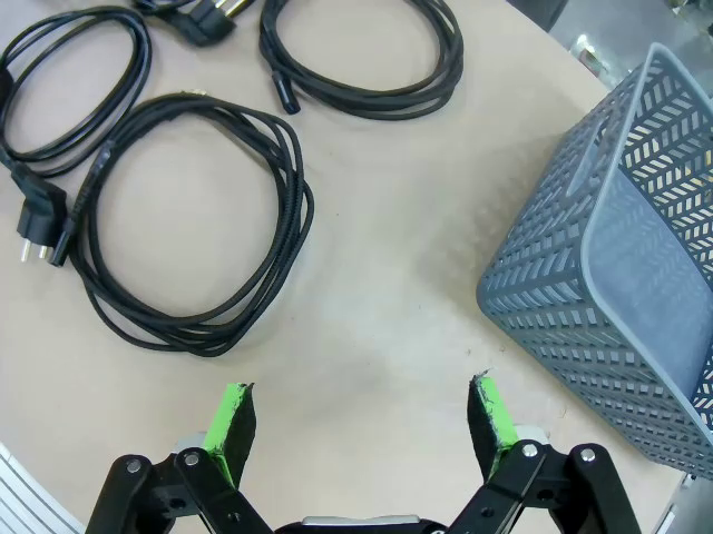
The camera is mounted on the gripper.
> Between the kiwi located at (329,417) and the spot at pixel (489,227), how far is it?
no kiwi in this image
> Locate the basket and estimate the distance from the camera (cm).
(601,255), 29.4 centimeters
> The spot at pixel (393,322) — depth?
about 26.0 centimeters
